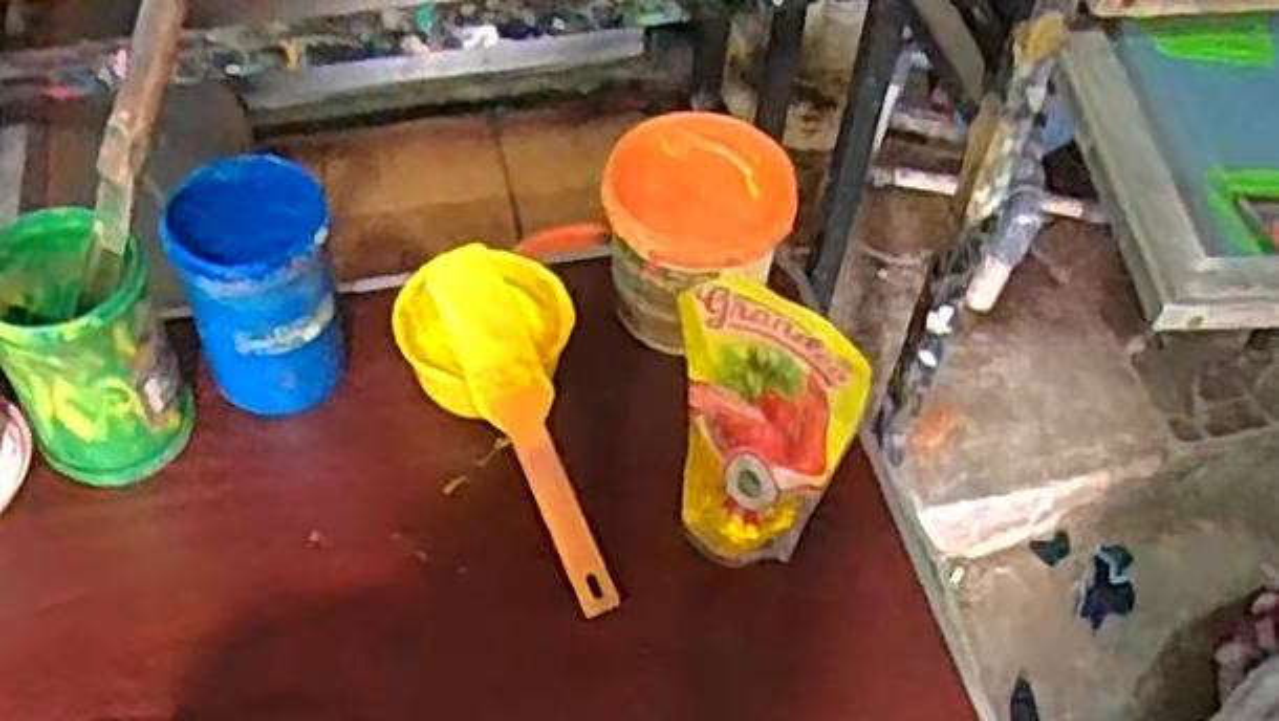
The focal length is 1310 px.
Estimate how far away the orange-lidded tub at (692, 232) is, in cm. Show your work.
Endpoints: (680, 111), (680, 355)
Physical size: about 16.9 cm
Size in pixels = 355 - 111 = 244 px
Distance = focal length * physical size / size in pixels = 1310 * 16.9 / 244 = 90.7 cm
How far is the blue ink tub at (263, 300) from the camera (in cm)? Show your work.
Endpoints: (222, 157), (306, 410)
Physical size: about 17.4 cm
Size in pixels = sqrt((306 - 222)^2 + (410 - 157)^2) = 267 px
Distance = focal length * physical size / size in pixels = 1310 * 17.4 / 267 = 85.4 cm
